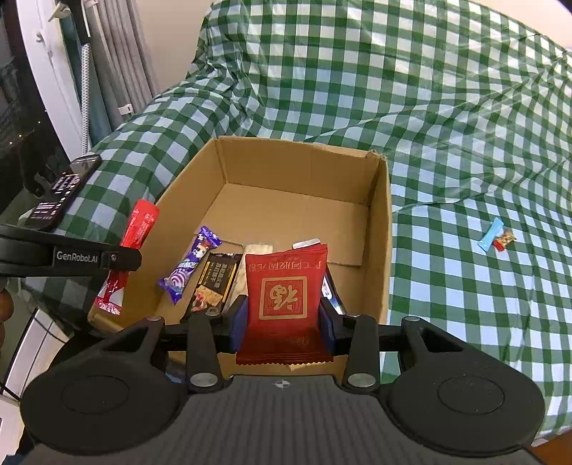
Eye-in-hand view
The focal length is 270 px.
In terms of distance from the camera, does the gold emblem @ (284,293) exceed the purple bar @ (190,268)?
No.

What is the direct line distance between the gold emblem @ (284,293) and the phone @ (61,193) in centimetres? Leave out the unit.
35.8

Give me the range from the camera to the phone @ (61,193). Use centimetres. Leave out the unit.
27.9

